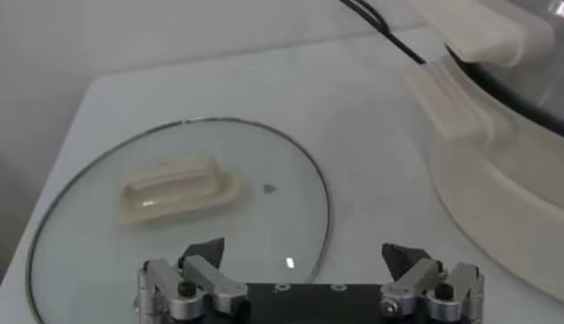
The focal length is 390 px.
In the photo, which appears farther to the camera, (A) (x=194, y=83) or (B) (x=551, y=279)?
(A) (x=194, y=83)

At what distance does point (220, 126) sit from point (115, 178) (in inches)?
4.99

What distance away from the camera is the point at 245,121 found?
460 millimetres

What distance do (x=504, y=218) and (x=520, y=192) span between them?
0.030 metres

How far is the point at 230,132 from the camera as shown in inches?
17.60

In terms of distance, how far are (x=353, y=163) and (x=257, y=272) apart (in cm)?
15.3

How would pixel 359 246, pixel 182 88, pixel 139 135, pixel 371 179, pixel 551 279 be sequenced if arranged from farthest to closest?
pixel 182 88 → pixel 139 135 → pixel 371 179 → pixel 359 246 → pixel 551 279

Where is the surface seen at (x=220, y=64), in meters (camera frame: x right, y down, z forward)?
(-0.089, -0.141, 0.562)

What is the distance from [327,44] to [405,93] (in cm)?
16.1

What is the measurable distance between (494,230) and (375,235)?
93 mm

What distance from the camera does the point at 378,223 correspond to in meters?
0.349

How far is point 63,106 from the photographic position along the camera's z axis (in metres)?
0.594

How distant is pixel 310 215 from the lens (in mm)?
358

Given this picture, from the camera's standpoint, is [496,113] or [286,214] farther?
[286,214]

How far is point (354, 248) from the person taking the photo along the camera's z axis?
0.334 m

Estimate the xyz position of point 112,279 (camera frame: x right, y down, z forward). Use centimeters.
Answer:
(-14.2, 9.8, 32.8)

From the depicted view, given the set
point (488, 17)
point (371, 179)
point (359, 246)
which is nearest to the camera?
point (488, 17)

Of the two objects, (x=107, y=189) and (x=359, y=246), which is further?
(x=107, y=189)

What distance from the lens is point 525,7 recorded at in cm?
20.1

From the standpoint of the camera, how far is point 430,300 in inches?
5.91

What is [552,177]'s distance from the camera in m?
0.232

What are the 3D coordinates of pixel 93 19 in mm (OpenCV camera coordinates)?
(-255, -192, 521)

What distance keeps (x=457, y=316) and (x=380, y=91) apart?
0.373m
